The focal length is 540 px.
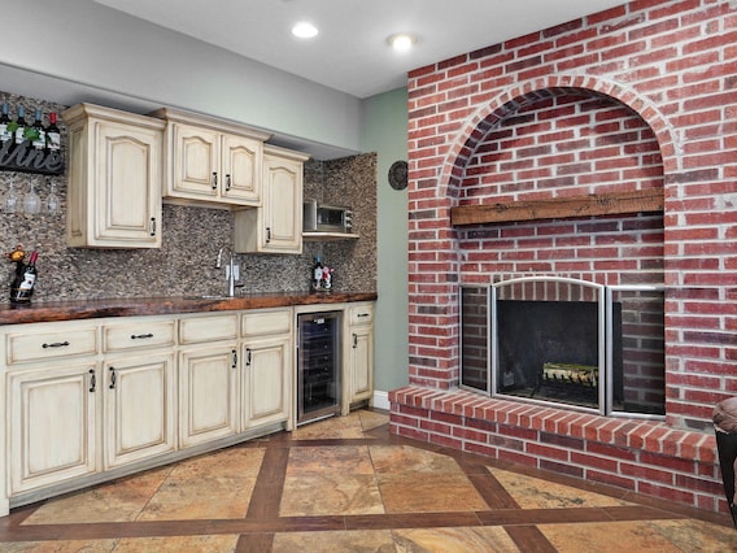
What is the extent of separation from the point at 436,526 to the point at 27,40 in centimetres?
299

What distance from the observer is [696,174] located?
271 centimetres

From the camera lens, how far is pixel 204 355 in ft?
10.4

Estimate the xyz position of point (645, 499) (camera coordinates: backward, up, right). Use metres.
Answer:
(-2.63, -1.07, 1.33)

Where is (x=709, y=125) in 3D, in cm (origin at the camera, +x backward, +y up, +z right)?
(-268, 74, 166)

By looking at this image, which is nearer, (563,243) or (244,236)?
(563,243)

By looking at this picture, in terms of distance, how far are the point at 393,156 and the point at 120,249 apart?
212 cm

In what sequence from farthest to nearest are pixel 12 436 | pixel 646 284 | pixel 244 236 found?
pixel 244 236, pixel 646 284, pixel 12 436

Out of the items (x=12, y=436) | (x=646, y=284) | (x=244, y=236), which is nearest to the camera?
(x=12, y=436)

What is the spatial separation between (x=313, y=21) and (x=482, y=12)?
0.94m

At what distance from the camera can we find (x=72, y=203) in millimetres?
3172

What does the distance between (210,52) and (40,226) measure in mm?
1471

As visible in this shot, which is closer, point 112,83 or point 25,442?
point 25,442

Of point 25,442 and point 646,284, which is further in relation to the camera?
point 646,284

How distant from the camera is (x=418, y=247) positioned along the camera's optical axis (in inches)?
150

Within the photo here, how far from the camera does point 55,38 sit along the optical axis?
8.99 ft

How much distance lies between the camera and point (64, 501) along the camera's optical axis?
2.57 metres

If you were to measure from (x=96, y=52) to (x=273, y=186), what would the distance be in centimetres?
148

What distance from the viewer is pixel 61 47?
109 inches

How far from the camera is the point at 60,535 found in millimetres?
2234

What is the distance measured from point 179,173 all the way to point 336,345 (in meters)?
1.66

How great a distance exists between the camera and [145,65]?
10.2 feet

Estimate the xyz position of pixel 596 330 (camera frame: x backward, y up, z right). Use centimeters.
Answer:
(-313, -31, 130)
